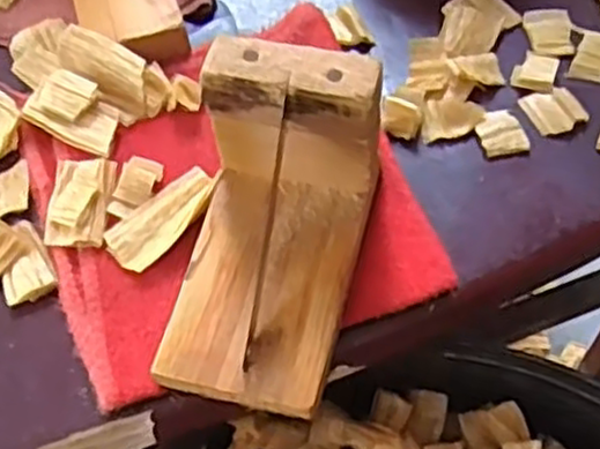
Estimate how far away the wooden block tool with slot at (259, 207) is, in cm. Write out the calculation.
Edges: (302, 45), (243, 404)
Real size: about 13.0 cm
Apparent size = sqrt((302 - 243)^2 + (404 - 45)^2) = 364 px
Focal length: about 840 px
Depth = focal length * real size / apparent size = 840 * 13.0 / 364 = 30.0 cm
